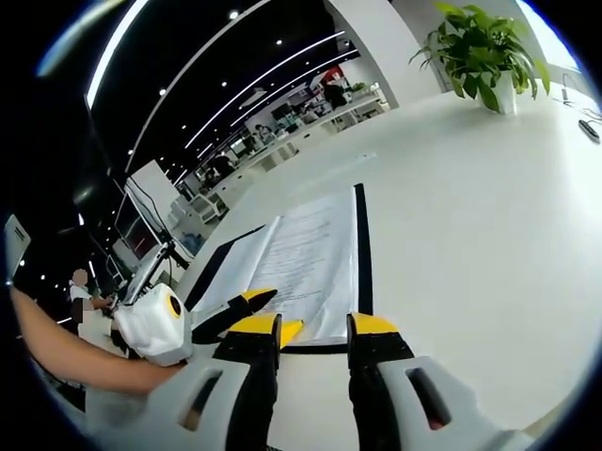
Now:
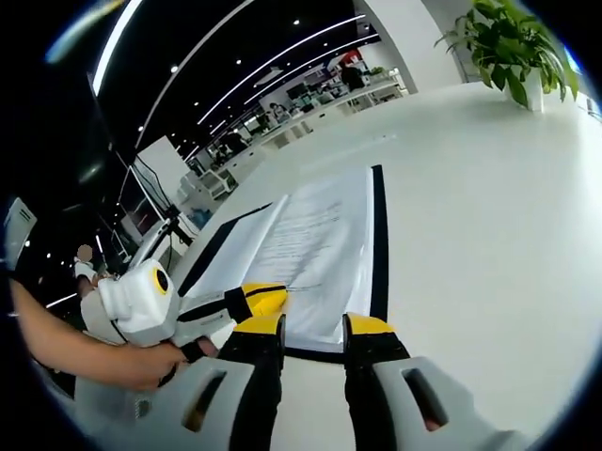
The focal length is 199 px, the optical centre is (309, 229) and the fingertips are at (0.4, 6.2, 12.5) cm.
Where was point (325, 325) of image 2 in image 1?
[321, 326]
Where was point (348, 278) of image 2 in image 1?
[339, 285]
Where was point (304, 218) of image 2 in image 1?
[296, 237]
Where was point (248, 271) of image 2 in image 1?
[249, 287]
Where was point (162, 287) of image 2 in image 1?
[176, 312]
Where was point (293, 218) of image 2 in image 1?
[287, 237]
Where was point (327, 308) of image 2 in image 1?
[322, 312]
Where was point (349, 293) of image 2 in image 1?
[341, 300]
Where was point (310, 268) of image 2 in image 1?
[308, 278]
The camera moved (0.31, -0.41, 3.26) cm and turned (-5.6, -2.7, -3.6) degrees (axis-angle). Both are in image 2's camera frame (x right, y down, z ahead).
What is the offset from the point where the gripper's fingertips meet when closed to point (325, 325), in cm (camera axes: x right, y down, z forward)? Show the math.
Same point in image 1: (321, 326)
Lens distortion: small
With the camera's turn undone = (321, 326) rotated by (5.6, 2.7, 3.6) degrees = (324, 304)
Parallax in y = 304 - 325 = -21 px
Pixels from centre = 304 - 229 = 75 px
Depth = (focal length * move down - pixels from centre * move ahead) / parallax = (199 * (-0.41) - 75 * 3.26) / (-21) = (-81.59 - 244.5) / (-21) = -326.09 / (-21) = 15.5 cm
Right of the camera: about 1.4 cm
Down from the camera: about 8.2 cm
Offset = (right, down, depth) - fingertips = (1.4, 8.2, 15.5) - (0.4, 6.2, 12.5) = (1.0, 2.0, 3.0) cm
Between the fingers? no
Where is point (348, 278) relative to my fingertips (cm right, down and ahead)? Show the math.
Same point in image 1: (339, 285)
Lens distortion: small
With the camera's turn undone = (339, 285) rotated by (5.6, 2.7, 3.6) degrees = (345, 267)
Parallax in y = 267 - 278 = -11 px
Pixels from centre = 267 - 229 = 38 px
Depth = (focal length * move down - pixels from centre * move ahead) / parallax = (199 * (-0.41) - 38 * 3.26) / (-11) = (-81.59 - 123.88) / (-11) = -205.47 / (-11) = 18.7 cm
Right of the camera: about 3.8 cm
Down from the camera: about 4.8 cm
Offset = (right, down, depth) - fingertips = (3.8, 4.8, 18.7) - (0.4, 6.2, 12.5) = (3.4, -1.4, 6.2) cm
Between the fingers? no
